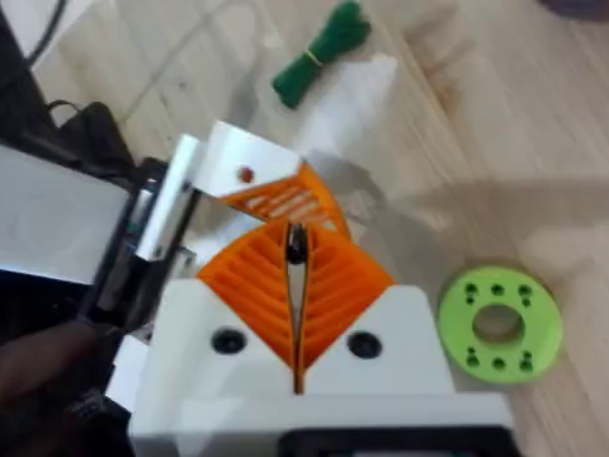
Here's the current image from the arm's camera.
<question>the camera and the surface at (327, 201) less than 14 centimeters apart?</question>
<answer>no</answer>
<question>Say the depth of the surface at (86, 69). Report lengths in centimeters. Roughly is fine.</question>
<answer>48 centimeters</answer>
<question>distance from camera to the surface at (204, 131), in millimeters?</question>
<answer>444 millimeters</answer>
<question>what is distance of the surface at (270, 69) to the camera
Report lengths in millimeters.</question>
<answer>419 millimeters</answer>
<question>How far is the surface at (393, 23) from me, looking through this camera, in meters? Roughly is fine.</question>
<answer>0.38 meters</answer>
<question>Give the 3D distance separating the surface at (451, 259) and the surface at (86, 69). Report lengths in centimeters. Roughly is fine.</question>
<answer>41 centimeters</answer>
